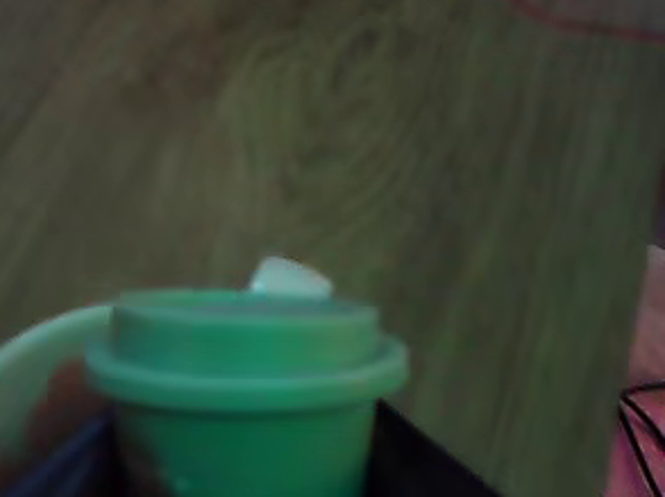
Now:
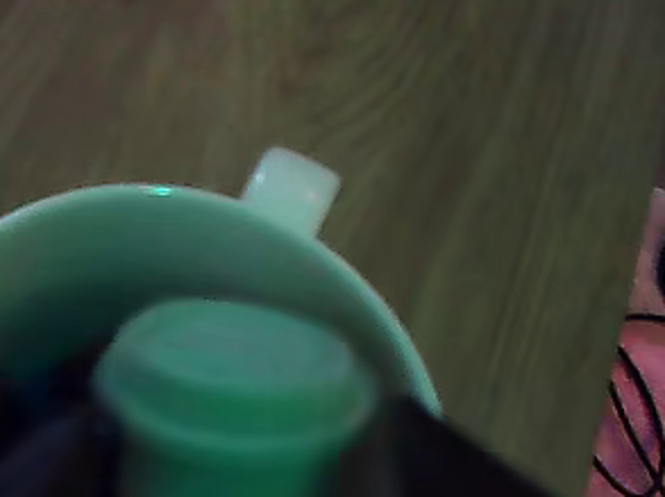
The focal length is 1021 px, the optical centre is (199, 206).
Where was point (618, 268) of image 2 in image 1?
[611, 351]
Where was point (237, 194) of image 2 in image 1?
[242, 290]
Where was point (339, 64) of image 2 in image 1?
[337, 165]
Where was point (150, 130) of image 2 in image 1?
[160, 234]
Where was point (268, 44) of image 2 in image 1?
[270, 148]
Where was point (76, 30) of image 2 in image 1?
[88, 143]
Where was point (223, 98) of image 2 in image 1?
[228, 202]
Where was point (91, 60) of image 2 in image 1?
[104, 170]
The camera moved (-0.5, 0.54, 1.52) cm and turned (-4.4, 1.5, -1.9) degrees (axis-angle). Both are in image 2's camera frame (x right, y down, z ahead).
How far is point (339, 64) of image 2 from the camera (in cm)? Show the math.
In image 1: (337, 165)
Lens distortion: small
Corrected for the turn = (337, 165) rotated by (4.4, -1.5, 1.9) degrees = (313, 91)
Parallax in y = 91 - 64 = 27 px
Pixels from centre = 91 - 206 = -115 px
Depth = (focal length * move down - pixels from centre * move ahead) / parallax = (1021 * 0.54 - (-115) * 1.52) / 27 = (551.34 - (-174.8)) / 27 = 726.14 / 27 = 26.9 cm
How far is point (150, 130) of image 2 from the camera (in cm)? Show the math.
In image 1: (160, 234)
Lens distortion: small
Corrected for the turn = (160, 234) rotated by (4.4, -1.5, 1.9) degrees = (134, 154)
Parallax in y = 154 - 130 = 24 px
Pixels from centre = 154 - 206 = -52 px
Depth = (focal length * move down - pixels from centre * move ahead) / parallax = (1021 * 0.54 - (-52) * 1.52) / 24 = (551.34 - (-79.04)) / 24 = 630.38 / 24 = 26.3 cm
